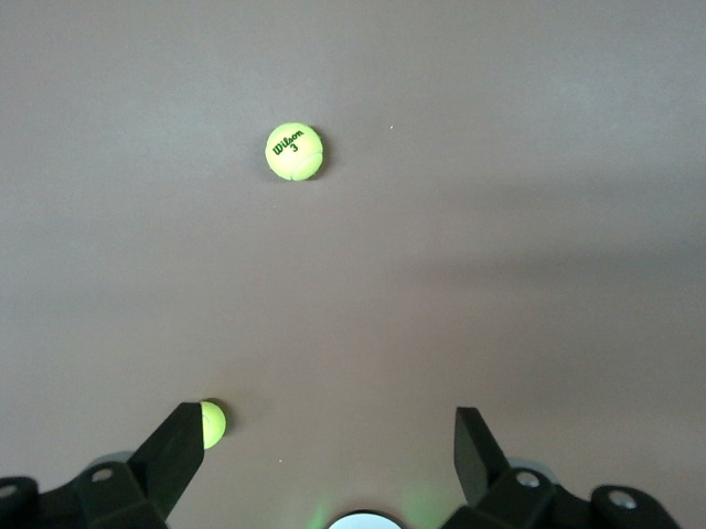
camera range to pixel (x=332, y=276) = 59.3 cm
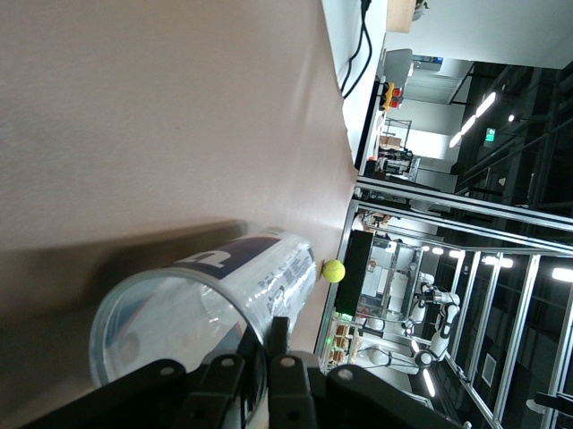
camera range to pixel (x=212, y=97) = 21.7 cm
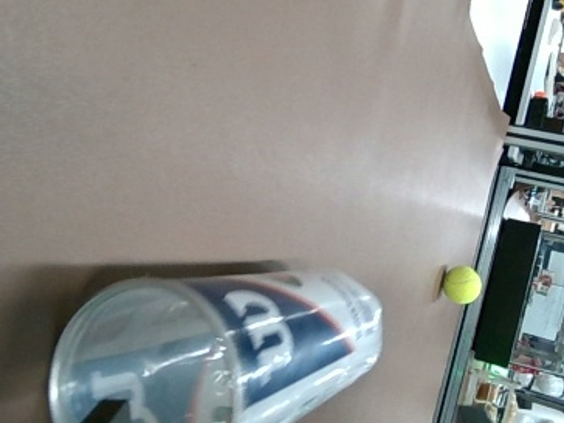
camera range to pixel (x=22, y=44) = 18.0 cm
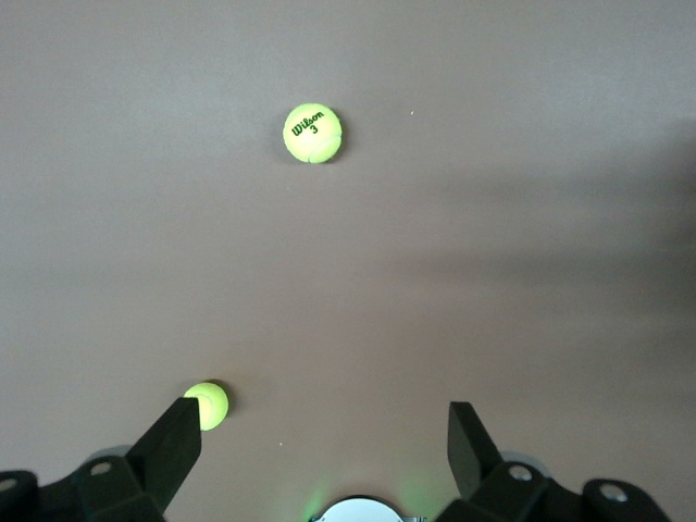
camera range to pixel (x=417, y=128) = 52.5 cm
